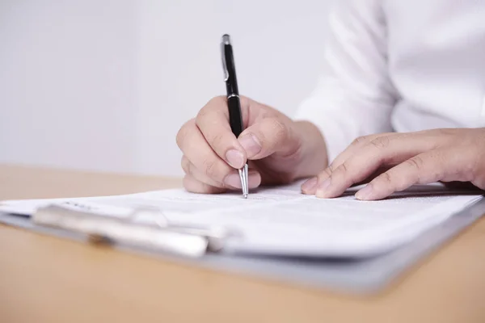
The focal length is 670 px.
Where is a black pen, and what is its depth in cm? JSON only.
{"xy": [234, 99], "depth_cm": 53.5}
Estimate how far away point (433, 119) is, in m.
0.697
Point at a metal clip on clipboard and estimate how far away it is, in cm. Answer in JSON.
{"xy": [133, 230], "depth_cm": 36.0}
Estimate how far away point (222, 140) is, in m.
0.503
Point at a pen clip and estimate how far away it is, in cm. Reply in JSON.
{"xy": [223, 56], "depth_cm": 55.3}
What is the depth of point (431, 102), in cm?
68.5
